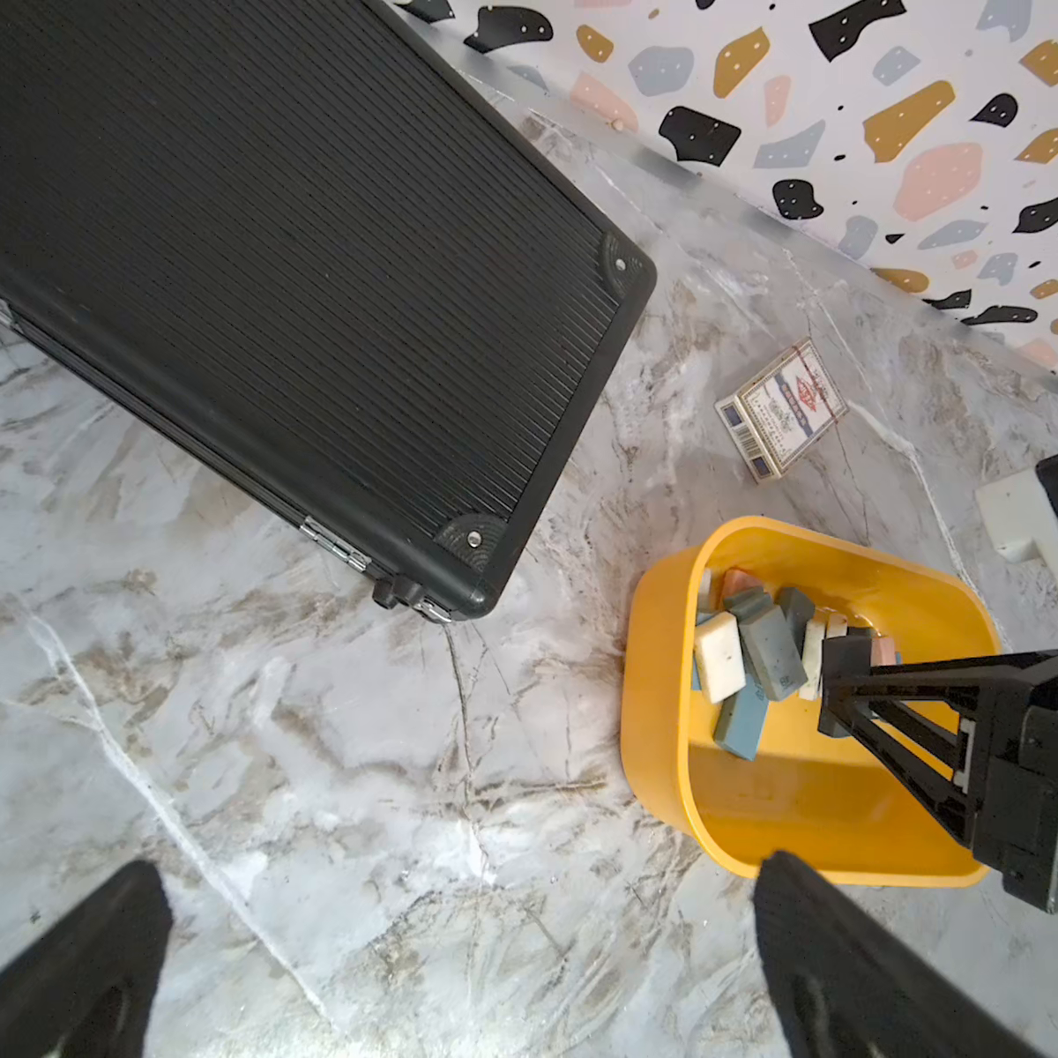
the card pack grip opening (cm) = 5.9
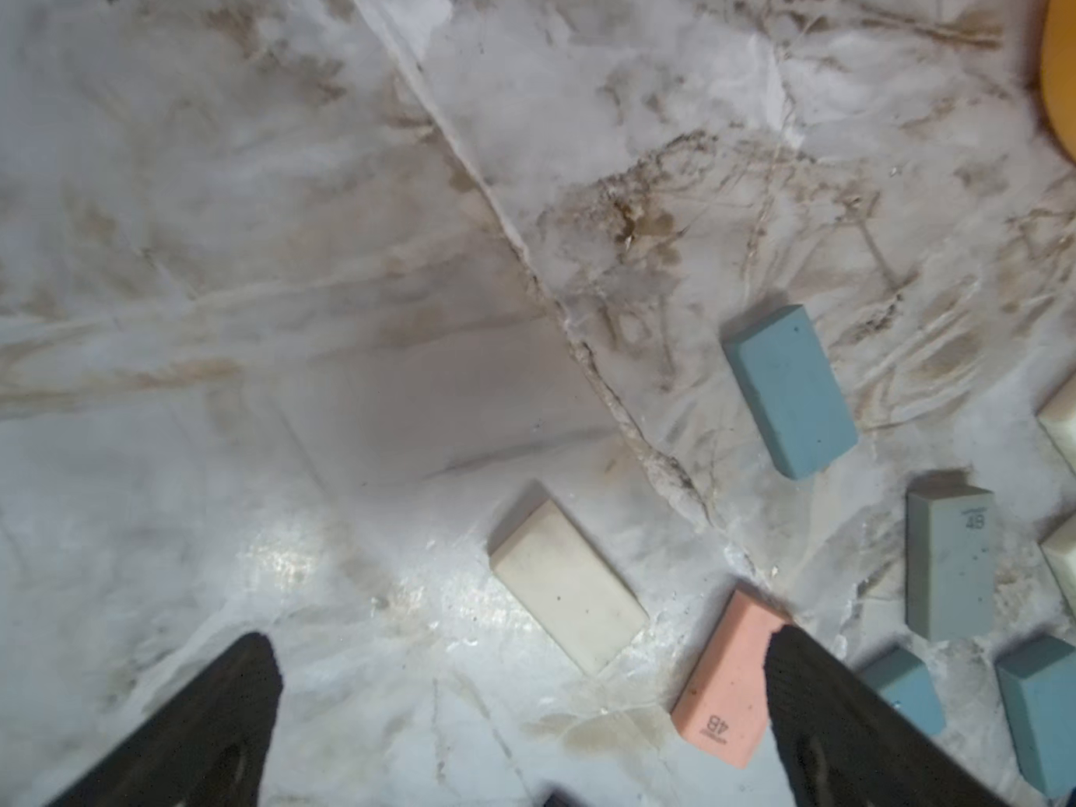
the white eraser located at (567, 575) grip opening (cm) = 2.5
